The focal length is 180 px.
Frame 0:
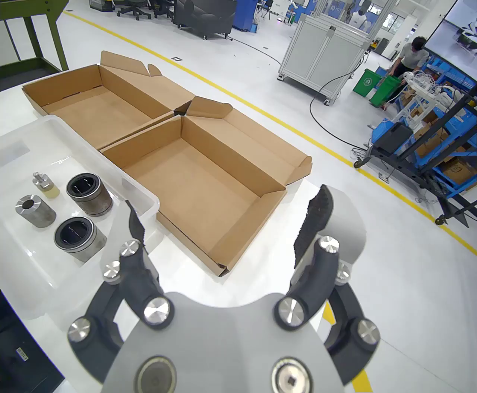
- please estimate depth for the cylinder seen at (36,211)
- 0.27 m
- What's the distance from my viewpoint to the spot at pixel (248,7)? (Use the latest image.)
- 3.88 m
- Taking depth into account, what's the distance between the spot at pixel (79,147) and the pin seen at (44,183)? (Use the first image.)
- 0.09 m
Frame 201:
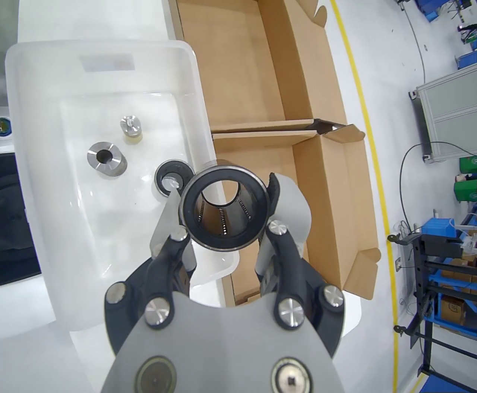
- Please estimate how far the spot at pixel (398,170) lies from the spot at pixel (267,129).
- 2.26 m
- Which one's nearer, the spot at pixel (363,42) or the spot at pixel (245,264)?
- The spot at pixel (245,264)
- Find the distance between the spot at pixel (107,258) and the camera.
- 0.26 m
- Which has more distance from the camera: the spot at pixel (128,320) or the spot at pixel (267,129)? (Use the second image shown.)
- The spot at pixel (267,129)
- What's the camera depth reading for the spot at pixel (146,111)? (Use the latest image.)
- 0.29 m
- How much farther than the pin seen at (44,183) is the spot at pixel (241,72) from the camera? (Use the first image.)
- 2.23 m
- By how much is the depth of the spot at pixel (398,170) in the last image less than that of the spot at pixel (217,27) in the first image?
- 1.49 m
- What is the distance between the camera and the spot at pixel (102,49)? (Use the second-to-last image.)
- 1.98 m
